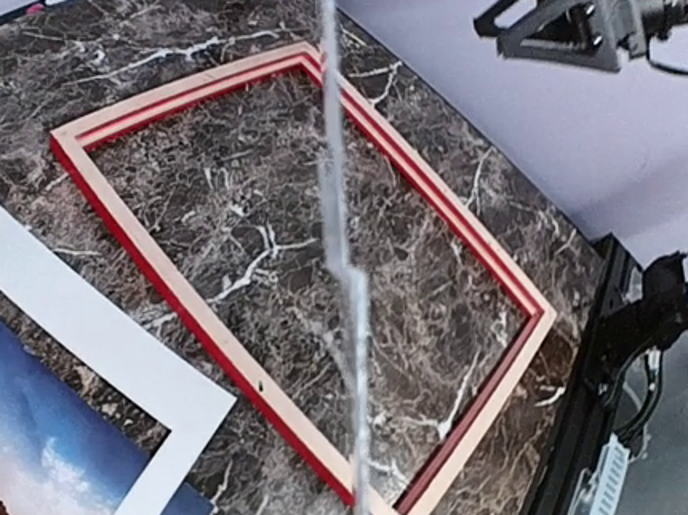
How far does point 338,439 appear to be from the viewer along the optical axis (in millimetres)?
413

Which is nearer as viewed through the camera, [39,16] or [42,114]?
[42,114]

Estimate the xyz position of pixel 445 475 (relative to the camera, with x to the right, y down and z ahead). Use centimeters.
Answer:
(8.3, 17.7, 41.8)

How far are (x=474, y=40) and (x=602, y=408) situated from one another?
53.0 centimetres

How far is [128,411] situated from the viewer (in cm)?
35.0

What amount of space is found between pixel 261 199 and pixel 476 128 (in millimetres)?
380

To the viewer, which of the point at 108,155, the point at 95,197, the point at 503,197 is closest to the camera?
the point at 95,197

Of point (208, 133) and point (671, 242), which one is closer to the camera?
point (208, 133)

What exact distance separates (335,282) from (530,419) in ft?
0.800

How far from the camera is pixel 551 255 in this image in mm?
677

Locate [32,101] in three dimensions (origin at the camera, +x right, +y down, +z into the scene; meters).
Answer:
(-0.281, -0.145, 0.431)

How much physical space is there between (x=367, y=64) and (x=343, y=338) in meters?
0.399

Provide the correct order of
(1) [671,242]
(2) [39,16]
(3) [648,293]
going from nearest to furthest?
(2) [39,16] < (3) [648,293] < (1) [671,242]

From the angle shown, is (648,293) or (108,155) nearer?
(108,155)

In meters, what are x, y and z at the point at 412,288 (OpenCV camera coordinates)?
(0.066, 0.030, 0.530)

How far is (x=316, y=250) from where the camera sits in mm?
499

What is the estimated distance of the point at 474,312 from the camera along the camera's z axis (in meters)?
0.555

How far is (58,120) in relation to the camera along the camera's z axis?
0.434m

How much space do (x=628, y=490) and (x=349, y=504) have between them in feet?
1.201

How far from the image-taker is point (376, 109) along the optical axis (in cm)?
65.1

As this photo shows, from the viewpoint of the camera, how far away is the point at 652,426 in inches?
24.07

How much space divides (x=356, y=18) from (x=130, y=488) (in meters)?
0.739

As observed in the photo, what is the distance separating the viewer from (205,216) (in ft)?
1.511
